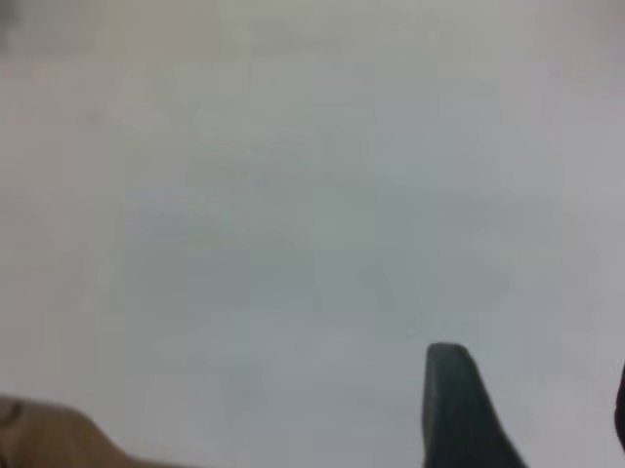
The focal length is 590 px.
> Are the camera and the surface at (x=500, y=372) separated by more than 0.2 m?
yes
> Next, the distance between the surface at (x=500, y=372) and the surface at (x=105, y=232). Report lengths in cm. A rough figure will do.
Roughly 33 cm.
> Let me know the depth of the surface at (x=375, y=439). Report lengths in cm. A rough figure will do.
It's roughly 41 cm from the lens.
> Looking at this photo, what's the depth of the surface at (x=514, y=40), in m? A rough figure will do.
It's 0.58 m away.
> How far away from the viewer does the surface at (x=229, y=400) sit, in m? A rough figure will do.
Close to 0.42 m.
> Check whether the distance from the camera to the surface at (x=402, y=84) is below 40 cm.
no
